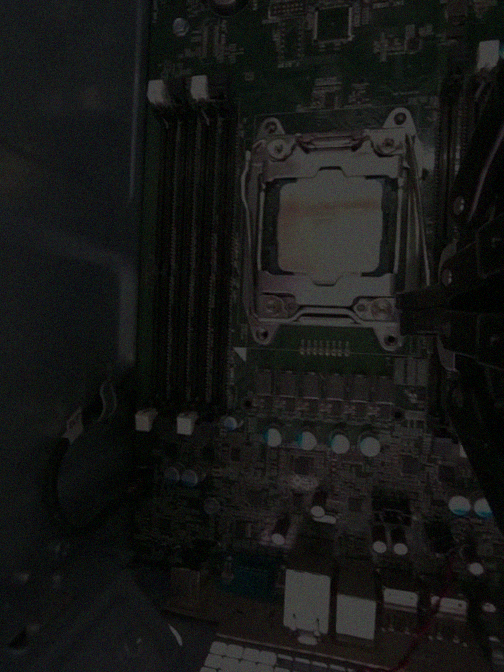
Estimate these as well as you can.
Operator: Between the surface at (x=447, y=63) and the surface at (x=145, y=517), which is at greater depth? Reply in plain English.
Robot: The more distant is the surface at (x=145, y=517).
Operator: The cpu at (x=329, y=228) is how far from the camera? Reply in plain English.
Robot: Its depth is about 17.5 centimetres.
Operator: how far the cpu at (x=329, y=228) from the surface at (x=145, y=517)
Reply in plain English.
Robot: Roughly 16.1 centimetres.
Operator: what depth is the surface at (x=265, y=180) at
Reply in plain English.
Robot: 18.3 centimetres, roughly.
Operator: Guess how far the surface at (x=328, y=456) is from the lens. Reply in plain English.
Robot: About 18.3 centimetres.
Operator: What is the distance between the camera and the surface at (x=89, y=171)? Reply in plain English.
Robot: 16.6 centimetres from the camera.
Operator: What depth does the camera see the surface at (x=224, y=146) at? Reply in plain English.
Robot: It's 19.0 centimetres away.
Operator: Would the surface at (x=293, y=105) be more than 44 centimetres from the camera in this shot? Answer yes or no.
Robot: no
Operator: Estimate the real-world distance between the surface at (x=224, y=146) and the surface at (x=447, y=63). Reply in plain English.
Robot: Close to 9.5 centimetres.
